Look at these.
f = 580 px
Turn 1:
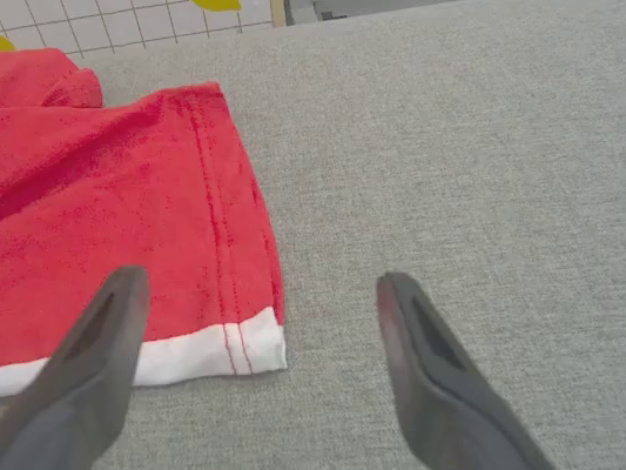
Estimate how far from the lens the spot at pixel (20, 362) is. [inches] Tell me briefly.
Depth: 6.9 inches.
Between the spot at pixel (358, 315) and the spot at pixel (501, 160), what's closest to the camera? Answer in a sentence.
It's the spot at pixel (358, 315).
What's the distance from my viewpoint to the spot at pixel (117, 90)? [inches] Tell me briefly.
Around 12.4 inches.
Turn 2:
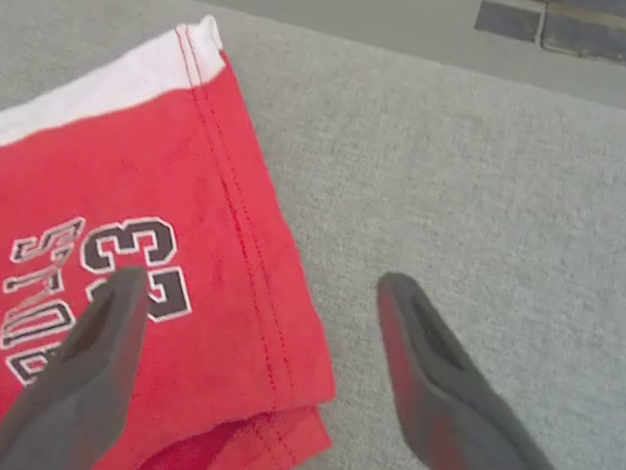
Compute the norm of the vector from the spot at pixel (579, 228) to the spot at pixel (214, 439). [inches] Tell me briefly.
roughly 5.8 inches
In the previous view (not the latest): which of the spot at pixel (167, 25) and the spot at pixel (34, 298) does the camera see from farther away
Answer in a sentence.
The spot at pixel (167, 25) sits farther back.
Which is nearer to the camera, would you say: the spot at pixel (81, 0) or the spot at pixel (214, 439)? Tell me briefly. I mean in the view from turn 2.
Should be the spot at pixel (214, 439).
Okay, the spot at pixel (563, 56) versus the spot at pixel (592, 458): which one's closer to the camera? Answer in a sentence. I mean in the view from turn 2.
It's the spot at pixel (592, 458).
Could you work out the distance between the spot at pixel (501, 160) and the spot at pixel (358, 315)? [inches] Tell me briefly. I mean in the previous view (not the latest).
Approximately 3.8 inches.
